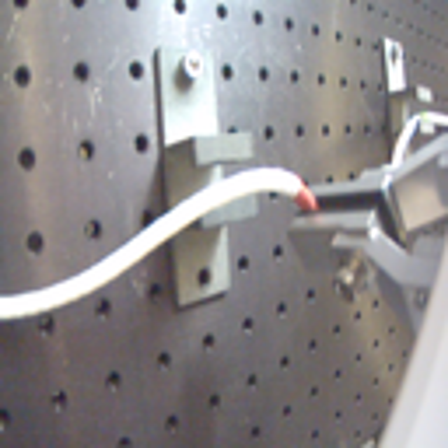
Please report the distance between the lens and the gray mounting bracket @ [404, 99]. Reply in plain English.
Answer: Roughly 0.258 meters from the viewpoint.
